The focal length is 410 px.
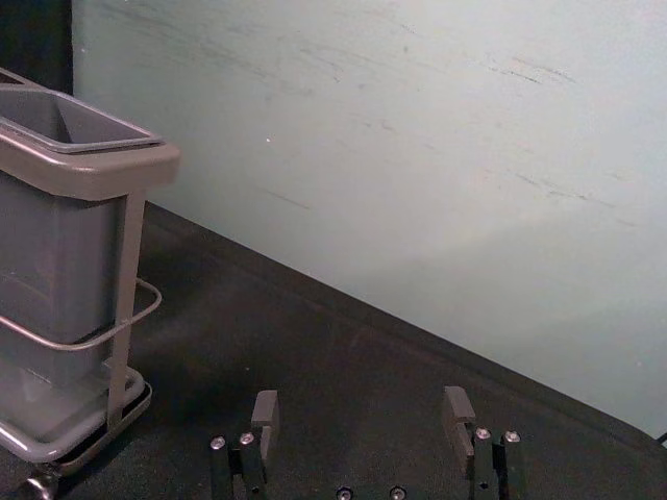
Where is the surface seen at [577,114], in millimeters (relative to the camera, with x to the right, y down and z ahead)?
(345, -193, 574)

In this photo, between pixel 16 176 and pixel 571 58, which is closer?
pixel 16 176

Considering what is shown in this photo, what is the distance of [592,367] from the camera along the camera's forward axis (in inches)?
27.42

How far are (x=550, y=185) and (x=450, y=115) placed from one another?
0.608 feet

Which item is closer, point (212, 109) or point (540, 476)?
point (540, 476)

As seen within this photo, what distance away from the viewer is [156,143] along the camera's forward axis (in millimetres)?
175

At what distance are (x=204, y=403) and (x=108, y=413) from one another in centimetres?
6.3

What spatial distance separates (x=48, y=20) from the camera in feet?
2.364

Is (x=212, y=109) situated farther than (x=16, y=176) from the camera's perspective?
Yes

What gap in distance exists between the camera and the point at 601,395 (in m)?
0.710

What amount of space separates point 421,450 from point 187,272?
0.821 ft

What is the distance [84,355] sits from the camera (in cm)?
19.9

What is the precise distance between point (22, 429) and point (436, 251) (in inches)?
24.01

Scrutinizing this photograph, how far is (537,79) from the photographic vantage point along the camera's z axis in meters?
0.573

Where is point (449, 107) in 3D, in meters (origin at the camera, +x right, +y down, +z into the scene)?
(0.177, -0.217, 0.620)

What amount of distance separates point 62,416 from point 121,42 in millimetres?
756

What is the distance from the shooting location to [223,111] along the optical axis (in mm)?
735

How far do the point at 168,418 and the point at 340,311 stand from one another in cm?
19.3

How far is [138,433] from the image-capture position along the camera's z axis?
0.798ft

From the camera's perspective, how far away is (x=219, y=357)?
30.8 cm

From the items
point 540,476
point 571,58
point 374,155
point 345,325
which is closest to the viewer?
point 540,476

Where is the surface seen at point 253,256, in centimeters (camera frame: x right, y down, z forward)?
(-8.5, 0.6, 44.0)

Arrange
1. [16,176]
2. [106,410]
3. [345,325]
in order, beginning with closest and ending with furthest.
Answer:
1. [16,176]
2. [106,410]
3. [345,325]
